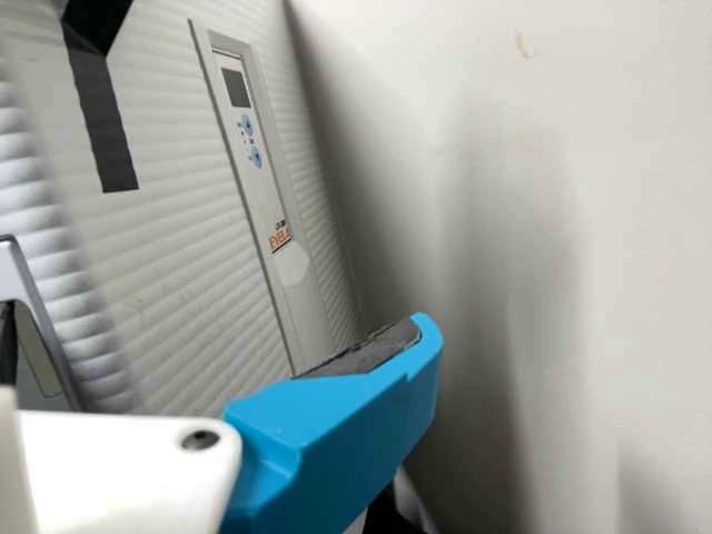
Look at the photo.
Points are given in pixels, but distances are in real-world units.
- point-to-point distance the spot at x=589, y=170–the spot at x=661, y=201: 4.5 cm
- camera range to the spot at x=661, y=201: 30.3 cm
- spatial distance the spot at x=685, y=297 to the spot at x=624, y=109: 12.3 cm
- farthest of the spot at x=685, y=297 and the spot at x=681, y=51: the spot at x=685, y=297
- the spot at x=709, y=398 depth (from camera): 33.1 cm
